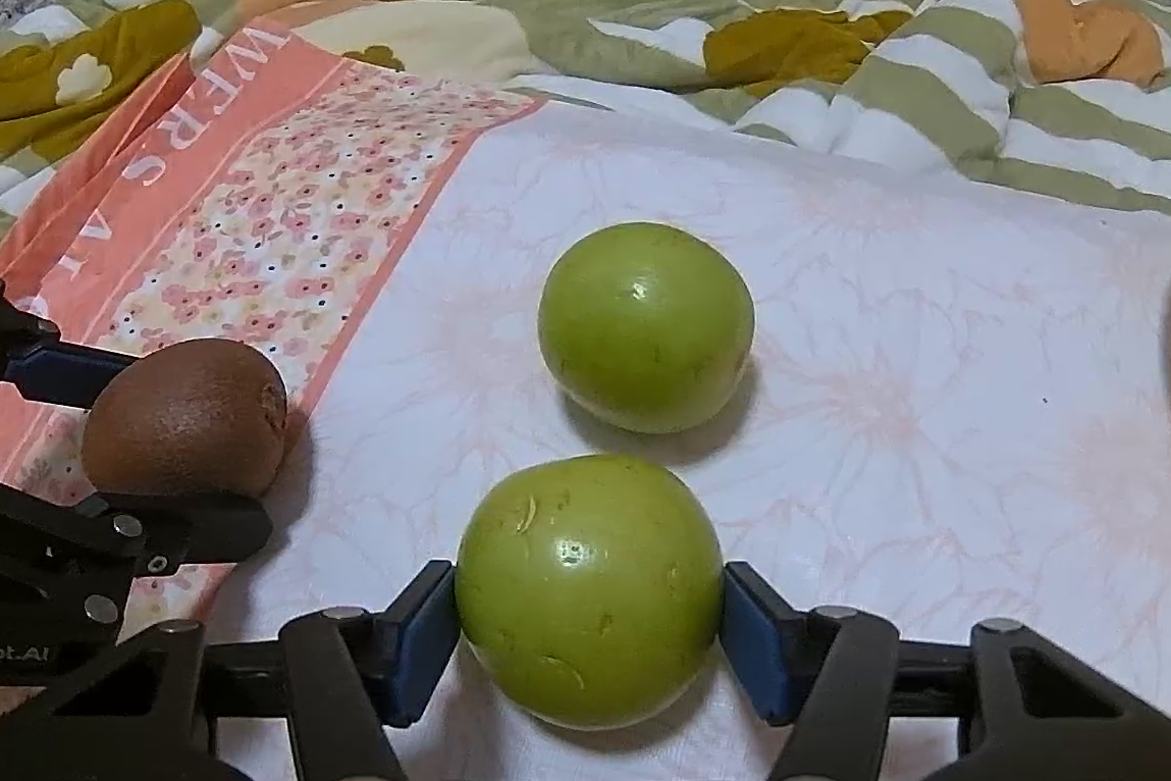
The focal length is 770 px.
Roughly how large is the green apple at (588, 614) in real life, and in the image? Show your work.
Physical size ≈ 4.8 cm
Edge pixels: (588, 456), (588, 728)
Size in the image = 728 − 456 = 272 px
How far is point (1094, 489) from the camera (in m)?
0.178
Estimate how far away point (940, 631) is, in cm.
16.4
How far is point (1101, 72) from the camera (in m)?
0.603
